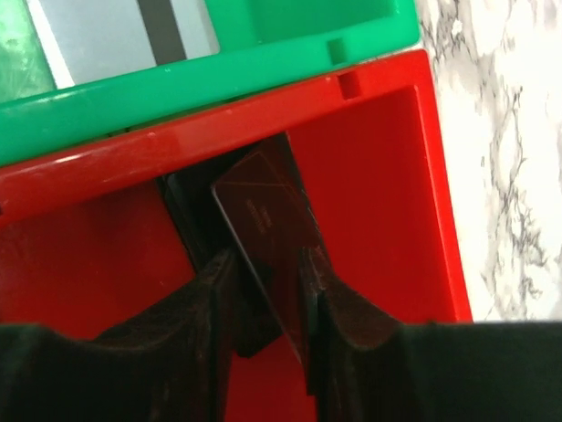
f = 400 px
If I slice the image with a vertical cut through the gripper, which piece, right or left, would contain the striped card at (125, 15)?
left
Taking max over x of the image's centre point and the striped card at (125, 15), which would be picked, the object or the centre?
the centre
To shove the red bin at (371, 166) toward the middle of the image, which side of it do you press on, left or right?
right
